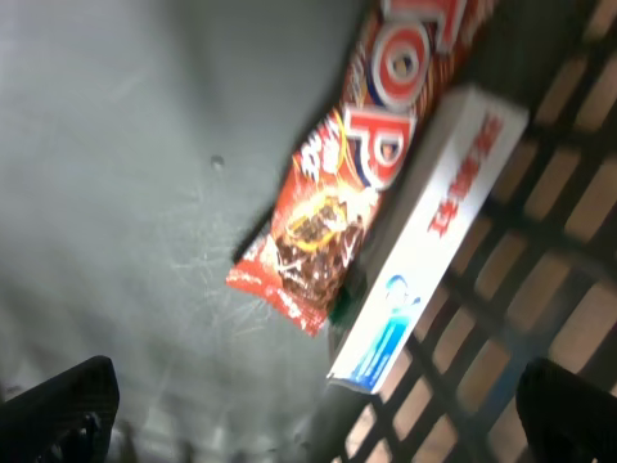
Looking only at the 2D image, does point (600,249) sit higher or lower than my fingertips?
higher
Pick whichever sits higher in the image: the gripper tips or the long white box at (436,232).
the long white box at (436,232)
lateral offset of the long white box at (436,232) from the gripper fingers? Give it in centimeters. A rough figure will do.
5cm to the right
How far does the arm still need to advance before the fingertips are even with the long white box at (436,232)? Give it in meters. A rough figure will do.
0.07m
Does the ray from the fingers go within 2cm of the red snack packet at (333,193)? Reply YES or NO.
YES
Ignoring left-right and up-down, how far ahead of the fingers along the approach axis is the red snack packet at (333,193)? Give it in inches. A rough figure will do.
4in
